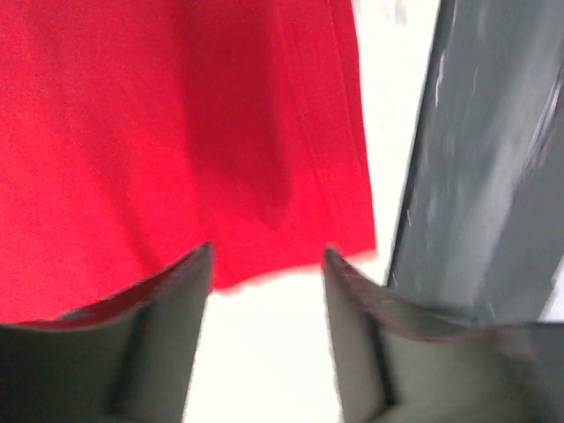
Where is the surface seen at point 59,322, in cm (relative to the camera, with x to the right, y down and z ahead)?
(-4.2, 2.1, 6.5)

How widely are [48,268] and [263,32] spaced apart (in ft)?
0.571

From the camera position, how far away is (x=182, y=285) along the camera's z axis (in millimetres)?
108

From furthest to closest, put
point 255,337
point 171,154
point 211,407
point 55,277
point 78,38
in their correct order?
point 211,407 → point 255,337 → point 55,277 → point 171,154 → point 78,38

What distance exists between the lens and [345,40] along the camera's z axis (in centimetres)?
15.9

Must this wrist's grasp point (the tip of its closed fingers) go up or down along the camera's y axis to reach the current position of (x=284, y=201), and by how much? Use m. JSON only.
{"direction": "up", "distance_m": 0.025}

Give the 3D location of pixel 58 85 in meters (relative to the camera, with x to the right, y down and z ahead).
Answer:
(-0.099, -0.057, 0.152)

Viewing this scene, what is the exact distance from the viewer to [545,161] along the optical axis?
19.6cm

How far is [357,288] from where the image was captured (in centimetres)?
9.8

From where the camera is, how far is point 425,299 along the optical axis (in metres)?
0.242

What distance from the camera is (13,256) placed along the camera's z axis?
0.190 meters

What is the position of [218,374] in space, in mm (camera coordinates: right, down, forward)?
(-47, 120, 257)

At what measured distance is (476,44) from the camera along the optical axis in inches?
6.51

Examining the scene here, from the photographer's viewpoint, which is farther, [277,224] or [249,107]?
[277,224]

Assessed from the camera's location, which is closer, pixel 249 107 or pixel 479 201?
pixel 249 107

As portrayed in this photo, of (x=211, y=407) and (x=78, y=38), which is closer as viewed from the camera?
(x=78, y=38)

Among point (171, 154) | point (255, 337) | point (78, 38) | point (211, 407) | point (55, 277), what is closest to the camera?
point (78, 38)

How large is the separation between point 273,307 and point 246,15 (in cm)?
17.2

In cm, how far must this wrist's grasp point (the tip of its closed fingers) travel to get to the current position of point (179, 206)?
6.6

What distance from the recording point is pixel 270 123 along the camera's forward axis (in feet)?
0.569

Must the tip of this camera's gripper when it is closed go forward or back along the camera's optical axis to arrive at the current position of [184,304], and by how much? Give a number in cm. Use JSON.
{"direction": "back", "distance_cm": 3.9}

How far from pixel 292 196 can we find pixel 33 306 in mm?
169

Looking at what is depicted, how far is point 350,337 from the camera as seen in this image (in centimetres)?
9.5

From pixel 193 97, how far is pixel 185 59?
0.055 feet

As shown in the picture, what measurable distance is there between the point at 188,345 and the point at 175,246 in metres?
0.092

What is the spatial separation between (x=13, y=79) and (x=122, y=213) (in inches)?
2.97

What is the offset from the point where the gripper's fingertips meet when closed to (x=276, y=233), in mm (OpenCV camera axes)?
(3, -6, 55)
